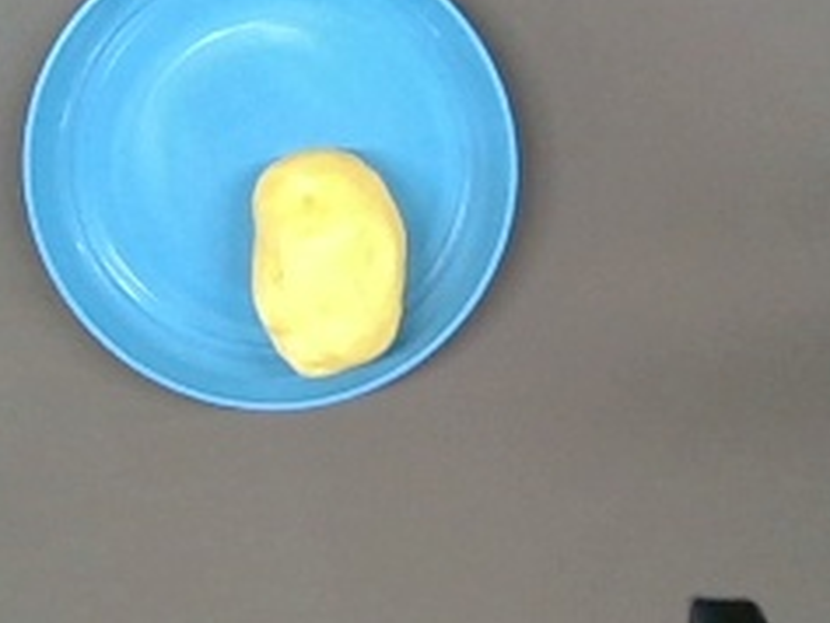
From one end to the other, the potato is roughly 9.0 cm.
Side to side, the width of the potato is about 6.0 cm.
In camera coordinates, the plate has a depth of 56.2 cm.
Along the camera's viewing axis, the potato is 52.4 cm out.
